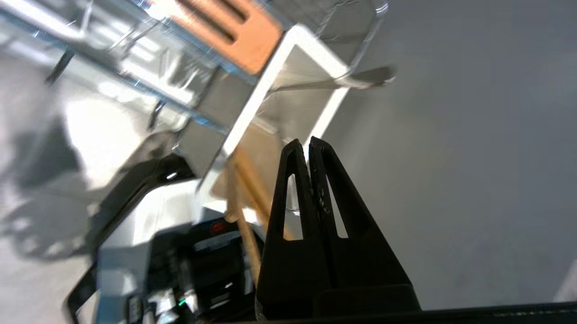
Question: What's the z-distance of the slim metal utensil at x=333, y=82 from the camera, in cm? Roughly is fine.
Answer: 26

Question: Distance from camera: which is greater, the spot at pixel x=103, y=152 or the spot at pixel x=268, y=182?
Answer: spot at pixel x=103, y=152

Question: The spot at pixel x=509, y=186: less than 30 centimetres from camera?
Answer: yep

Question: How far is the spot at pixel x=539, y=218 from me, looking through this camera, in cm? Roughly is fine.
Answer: 16

